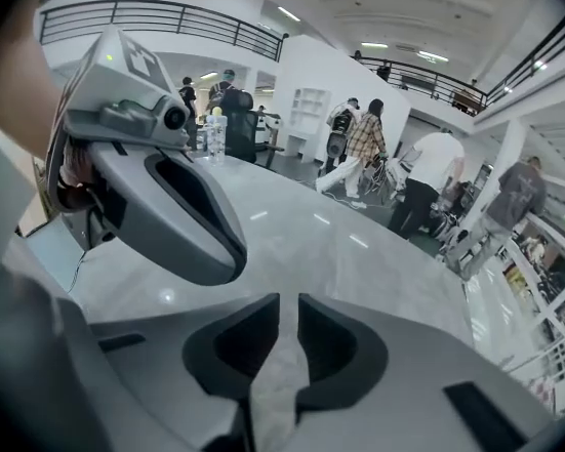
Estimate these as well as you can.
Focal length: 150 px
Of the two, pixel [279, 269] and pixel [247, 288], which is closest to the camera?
pixel [247, 288]

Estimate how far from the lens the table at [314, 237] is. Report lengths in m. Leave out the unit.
0.355

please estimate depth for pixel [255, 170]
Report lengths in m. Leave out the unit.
0.632

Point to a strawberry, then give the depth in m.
Not in view.

